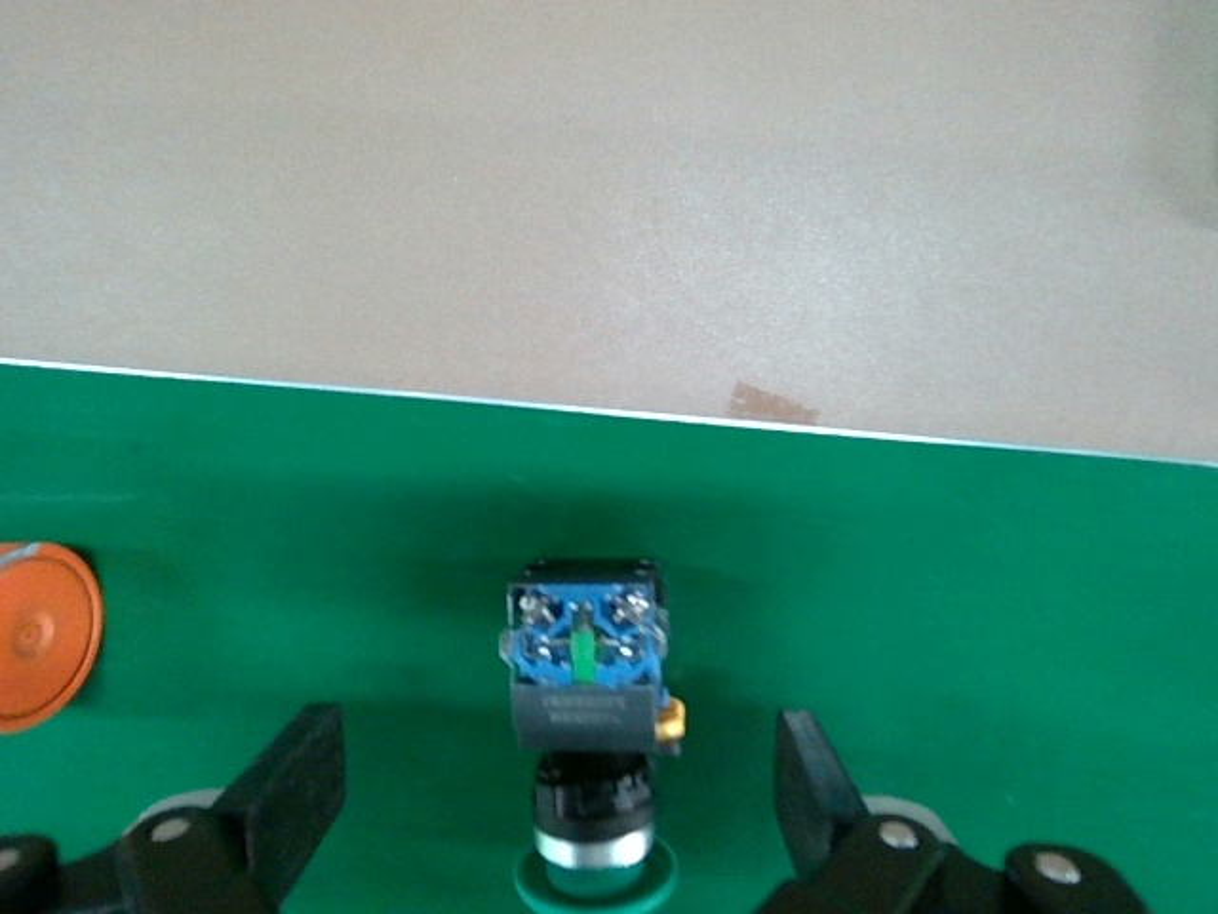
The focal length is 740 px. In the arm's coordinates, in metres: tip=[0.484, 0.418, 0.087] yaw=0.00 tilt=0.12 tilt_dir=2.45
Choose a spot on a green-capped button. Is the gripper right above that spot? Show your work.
Green-capped button: at (587, 715)
Where the gripper would land: (565, 728)
Offset right in the image ~ 0.006 m
Offset up in the image ~ 0.006 m
Image right, in the arm's axes = (cos(yaw), sin(yaw)) = (cos(0.00), sin(0.00)) = (1.000, 0.000)
Image up, in the arm's axes = (-sin(yaw), cos(yaw)) = (0.000, 1.000)
Move = offset right * image right + offset up * image up = 0.006 * (1.000, 0.000) + 0.006 * (0.000, 1.000) = (0.006, 0.006) m
Target = tip + move = (0.484, 0.418) + (0.006, 0.006) = (0.490, 0.424) m
Distance to move = sqrt(0.006**2 + 0.006**2) = 0.008 m
Lined up (within 0.02 m)? 0.008 < 0.02, so yes
